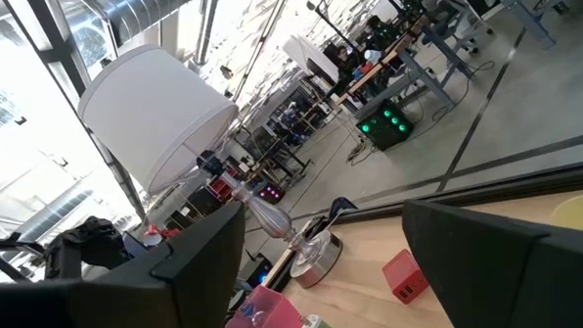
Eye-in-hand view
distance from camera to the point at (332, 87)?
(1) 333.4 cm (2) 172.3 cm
1
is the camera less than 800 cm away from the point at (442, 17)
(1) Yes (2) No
1
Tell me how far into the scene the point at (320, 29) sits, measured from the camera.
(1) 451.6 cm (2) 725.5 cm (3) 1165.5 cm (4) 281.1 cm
1
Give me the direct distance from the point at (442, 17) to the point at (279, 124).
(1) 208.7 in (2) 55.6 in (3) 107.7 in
3
